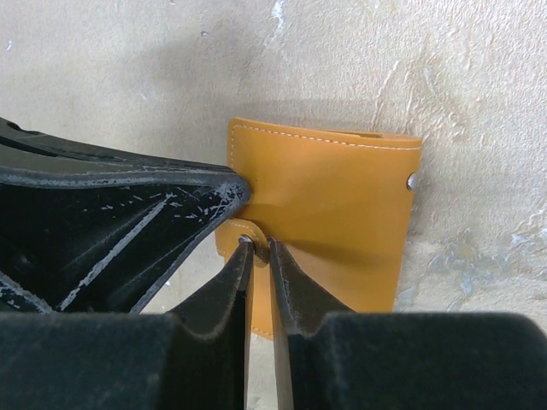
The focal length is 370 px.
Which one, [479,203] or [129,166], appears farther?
[479,203]

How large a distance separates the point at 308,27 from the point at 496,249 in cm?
11.3

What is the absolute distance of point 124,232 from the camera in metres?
0.123

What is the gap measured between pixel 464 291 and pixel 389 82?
0.307ft

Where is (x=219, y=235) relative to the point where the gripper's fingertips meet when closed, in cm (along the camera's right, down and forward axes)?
(-2.0, -0.4, 2.1)

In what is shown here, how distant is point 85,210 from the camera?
114mm

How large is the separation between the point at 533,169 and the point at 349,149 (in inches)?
2.58

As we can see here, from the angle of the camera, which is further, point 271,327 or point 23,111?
point 23,111

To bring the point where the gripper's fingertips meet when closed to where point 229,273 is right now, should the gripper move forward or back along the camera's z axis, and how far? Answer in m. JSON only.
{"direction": "back", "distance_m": 0.043}

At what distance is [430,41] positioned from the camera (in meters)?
0.129

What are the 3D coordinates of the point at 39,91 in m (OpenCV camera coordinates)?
(-0.126, -0.061, 0.196)

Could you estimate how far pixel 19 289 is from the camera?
0.099 m

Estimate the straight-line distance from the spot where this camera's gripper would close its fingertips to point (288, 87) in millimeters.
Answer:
66

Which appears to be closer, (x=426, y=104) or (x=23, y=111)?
(x=426, y=104)

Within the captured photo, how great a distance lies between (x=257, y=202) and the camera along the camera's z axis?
158mm

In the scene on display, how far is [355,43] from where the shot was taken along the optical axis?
0.450 feet

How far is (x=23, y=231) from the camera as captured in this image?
105mm

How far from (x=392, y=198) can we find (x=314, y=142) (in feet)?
0.118

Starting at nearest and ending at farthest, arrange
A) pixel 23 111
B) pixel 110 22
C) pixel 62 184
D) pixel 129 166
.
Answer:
pixel 62 184
pixel 129 166
pixel 110 22
pixel 23 111

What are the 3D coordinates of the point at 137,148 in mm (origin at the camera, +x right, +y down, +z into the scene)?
(-70, -29, 189)

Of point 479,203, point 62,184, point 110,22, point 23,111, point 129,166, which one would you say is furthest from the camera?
point 23,111

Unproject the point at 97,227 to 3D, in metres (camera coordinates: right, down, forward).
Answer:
(-0.057, 0.007, 0.119)

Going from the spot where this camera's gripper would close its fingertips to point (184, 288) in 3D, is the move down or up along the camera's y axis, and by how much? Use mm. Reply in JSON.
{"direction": "down", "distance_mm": 32}

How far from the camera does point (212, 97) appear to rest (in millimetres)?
164

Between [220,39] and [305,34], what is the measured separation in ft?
0.118

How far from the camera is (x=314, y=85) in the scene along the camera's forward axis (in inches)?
5.81

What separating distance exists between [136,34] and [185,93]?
34 mm
